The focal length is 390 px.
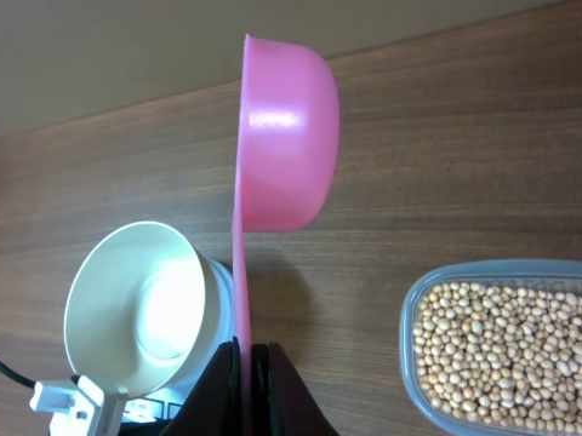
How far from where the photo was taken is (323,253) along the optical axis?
0.42 metres

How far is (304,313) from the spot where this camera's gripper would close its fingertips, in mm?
315

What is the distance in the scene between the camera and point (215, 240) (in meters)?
0.47

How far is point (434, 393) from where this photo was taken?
0.28m

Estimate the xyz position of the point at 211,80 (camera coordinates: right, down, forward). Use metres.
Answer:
(-0.115, -0.199, 0.558)

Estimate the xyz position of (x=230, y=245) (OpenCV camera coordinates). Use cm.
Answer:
(-7.2, 3.2, 46.1)

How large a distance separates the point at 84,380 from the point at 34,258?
14.72 inches

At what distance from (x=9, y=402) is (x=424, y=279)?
0.56 m

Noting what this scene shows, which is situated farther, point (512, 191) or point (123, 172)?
point (123, 172)

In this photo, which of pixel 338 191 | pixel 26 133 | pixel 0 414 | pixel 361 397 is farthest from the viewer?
pixel 26 133

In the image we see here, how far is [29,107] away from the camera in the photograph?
0.64 m

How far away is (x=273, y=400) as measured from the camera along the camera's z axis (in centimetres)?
6.6

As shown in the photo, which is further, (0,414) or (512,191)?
(0,414)

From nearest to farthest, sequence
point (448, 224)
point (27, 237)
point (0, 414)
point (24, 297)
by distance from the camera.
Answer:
1. point (448, 224)
2. point (0, 414)
3. point (24, 297)
4. point (27, 237)

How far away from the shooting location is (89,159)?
617 mm

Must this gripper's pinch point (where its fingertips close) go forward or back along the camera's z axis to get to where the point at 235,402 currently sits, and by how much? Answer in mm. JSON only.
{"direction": "back", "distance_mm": 20}

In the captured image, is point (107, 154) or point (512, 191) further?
point (107, 154)

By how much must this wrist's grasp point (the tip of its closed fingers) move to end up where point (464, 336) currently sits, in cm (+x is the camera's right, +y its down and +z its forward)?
(13.2, 4.9, 19.7)

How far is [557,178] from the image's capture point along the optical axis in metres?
0.37

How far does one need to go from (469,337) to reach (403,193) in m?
0.16

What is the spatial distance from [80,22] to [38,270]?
14.45 inches

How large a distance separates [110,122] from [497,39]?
0.55 metres

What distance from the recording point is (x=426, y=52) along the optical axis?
1.505 feet

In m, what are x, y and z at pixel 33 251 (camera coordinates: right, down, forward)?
(-0.414, 0.054, 0.590)

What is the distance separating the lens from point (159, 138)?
1.873 feet

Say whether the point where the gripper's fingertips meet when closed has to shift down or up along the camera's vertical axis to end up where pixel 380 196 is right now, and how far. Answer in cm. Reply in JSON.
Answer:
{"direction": "up", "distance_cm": 5.7}

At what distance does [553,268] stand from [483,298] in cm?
4.9
